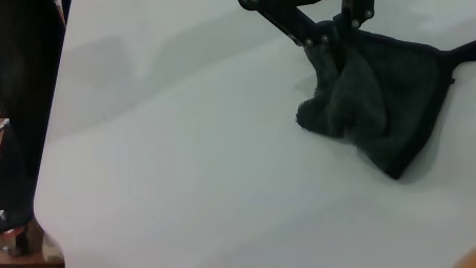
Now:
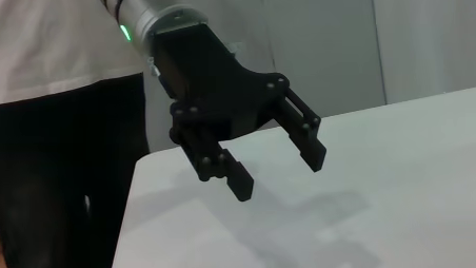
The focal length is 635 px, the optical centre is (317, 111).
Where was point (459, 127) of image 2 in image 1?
out of view
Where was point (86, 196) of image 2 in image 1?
out of view
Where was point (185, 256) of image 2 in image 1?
[134, 85]
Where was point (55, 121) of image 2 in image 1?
out of view
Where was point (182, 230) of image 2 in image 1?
[131, 51]
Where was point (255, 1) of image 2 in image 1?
out of view
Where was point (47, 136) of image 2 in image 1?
out of view
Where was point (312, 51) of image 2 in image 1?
out of view
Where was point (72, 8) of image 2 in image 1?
out of view
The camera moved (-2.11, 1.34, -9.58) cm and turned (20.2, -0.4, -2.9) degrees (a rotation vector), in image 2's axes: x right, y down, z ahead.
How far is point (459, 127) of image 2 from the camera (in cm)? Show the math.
In image 1: out of view, so can't triangulate
Depth by eye: about 69.5 cm
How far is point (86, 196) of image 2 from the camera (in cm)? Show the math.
In image 1: out of view, so can't triangulate
Depth by eye: about 145.4 cm
